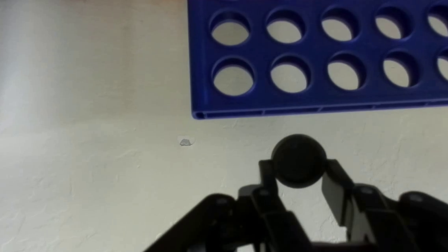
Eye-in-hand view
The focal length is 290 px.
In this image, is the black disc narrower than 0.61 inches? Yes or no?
no
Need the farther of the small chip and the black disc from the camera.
small chip
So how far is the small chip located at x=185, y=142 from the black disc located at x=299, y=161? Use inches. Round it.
9
